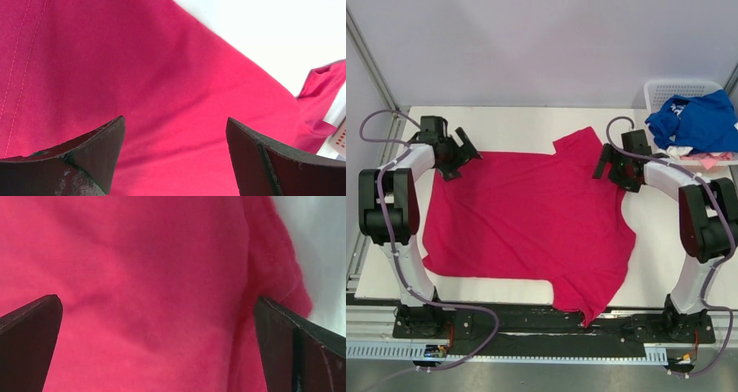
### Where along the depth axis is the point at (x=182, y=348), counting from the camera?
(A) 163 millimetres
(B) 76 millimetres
(A) 163 millimetres

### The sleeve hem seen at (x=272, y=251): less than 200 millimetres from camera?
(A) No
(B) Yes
(B) Yes

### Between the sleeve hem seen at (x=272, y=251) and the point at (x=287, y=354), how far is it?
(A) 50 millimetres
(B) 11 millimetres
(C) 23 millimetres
(A) 50 millimetres

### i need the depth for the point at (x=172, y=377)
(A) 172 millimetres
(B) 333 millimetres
(A) 172 millimetres

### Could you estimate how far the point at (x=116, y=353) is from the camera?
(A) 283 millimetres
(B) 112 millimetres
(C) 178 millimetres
(C) 178 millimetres

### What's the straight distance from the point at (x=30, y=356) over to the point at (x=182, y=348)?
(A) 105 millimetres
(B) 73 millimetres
(B) 73 millimetres

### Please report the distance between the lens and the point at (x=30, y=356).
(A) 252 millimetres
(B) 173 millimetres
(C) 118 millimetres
(C) 118 millimetres

